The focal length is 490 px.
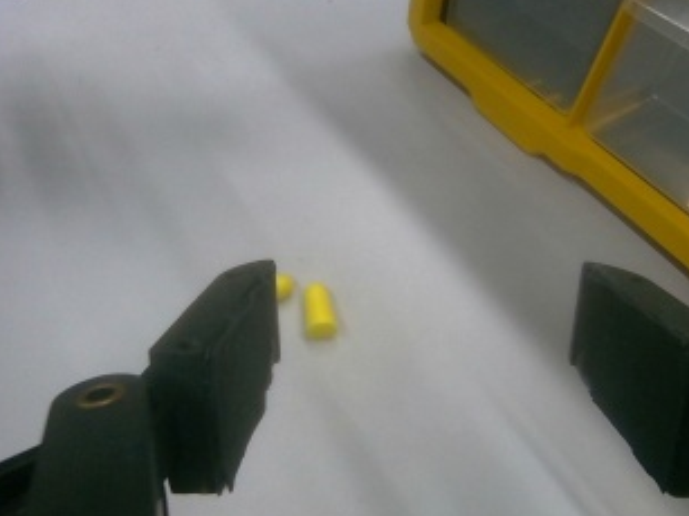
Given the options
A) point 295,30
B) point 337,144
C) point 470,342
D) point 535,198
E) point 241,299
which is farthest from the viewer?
point 295,30

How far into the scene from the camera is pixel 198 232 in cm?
23.8

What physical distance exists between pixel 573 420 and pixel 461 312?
6.2 cm

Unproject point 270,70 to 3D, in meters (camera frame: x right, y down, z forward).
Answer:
(-0.047, -0.120, 0.315)

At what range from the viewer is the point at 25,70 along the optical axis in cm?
30.6

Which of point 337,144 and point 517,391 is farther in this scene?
point 337,144

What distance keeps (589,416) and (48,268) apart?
23.9 centimetres

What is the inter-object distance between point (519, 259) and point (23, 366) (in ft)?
0.712

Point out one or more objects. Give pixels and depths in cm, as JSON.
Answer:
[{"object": "earplugs", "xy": [319, 310], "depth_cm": 20.1}]

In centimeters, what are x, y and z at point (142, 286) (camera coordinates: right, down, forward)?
(-8.8, 1.2, 22.0)

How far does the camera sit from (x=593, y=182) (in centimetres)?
24.7

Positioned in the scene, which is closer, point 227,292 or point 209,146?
point 227,292

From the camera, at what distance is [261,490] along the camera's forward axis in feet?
0.565

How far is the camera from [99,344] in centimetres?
20.4

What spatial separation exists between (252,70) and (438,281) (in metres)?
0.188

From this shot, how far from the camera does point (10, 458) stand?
0.582 ft

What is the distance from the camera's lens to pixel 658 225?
0.224m

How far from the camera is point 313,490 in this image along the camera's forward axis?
172mm
